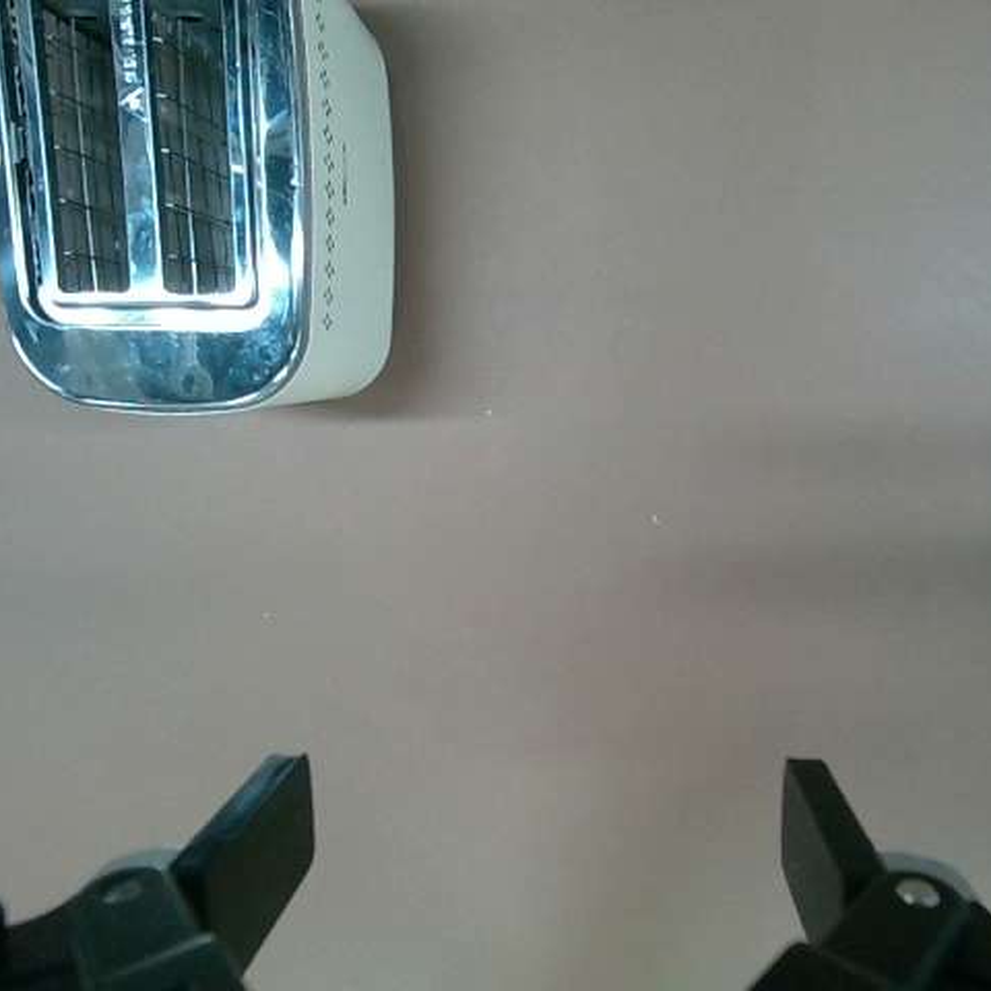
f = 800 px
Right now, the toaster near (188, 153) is 39.1 cm from the gripper tips.
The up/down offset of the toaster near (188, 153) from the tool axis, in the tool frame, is 21.8 cm up.
